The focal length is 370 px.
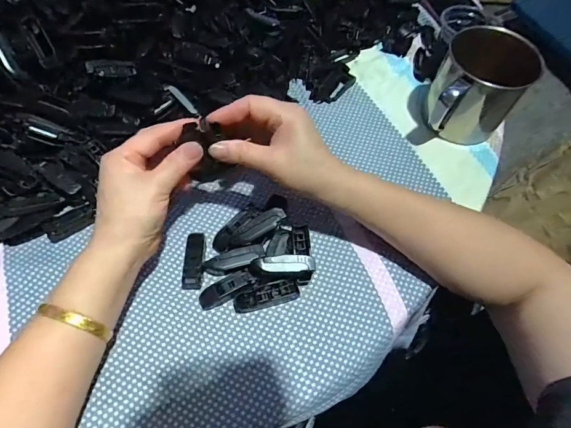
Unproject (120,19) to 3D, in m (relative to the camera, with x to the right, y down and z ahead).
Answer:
(-0.166, -0.195, 0.375)

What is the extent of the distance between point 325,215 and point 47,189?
27.2cm

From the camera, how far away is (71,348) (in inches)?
10.33

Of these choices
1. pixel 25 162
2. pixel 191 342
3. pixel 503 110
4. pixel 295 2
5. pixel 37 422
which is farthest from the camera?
pixel 295 2

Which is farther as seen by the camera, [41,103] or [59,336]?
[41,103]

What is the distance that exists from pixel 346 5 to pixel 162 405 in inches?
19.61

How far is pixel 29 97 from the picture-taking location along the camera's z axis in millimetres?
358

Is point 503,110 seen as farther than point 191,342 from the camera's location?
Yes

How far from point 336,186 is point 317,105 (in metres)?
0.187

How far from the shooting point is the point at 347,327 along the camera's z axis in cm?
32.7

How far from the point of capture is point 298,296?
13.30 inches

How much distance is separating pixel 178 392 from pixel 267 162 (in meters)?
0.198

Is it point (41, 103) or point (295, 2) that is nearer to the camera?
point (41, 103)

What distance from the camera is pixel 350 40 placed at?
0.490 m

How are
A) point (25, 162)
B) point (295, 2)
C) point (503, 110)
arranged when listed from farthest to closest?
point (295, 2), point (503, 110), point (25, 162)

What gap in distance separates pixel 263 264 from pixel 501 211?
1.059m

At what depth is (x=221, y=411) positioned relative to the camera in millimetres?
292

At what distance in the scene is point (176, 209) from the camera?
1.240 ft

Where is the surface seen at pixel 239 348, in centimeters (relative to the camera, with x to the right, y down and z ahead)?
(-3.9, 11.4, 31.5)

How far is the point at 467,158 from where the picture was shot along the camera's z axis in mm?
423

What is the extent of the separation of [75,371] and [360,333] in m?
0.223

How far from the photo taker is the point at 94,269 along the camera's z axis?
10.54 inches

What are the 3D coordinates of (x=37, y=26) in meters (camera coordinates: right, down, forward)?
(-0.235, -0.178, 0.354)
